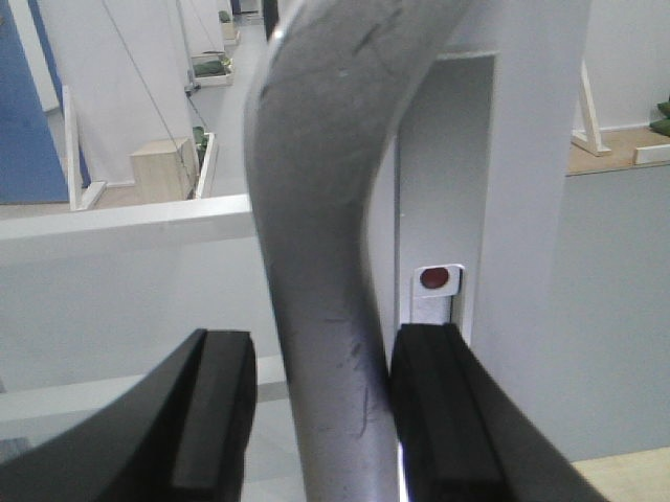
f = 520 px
- depth of the handle at [335, 230]: 8.6 centimeters
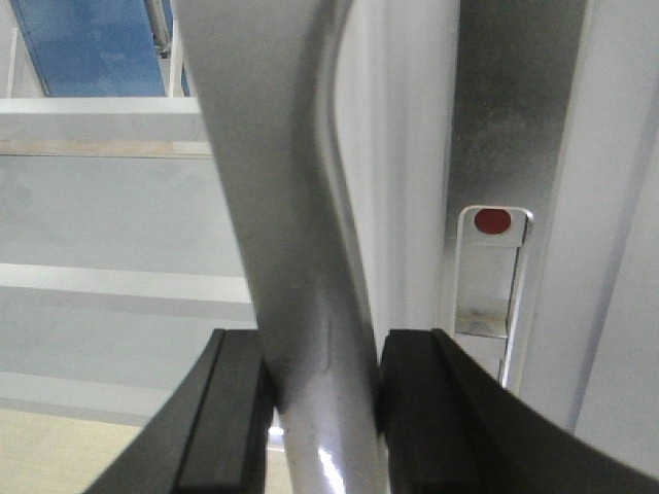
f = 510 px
- depth of the spot at [648, 276]: 18.5 centimeters
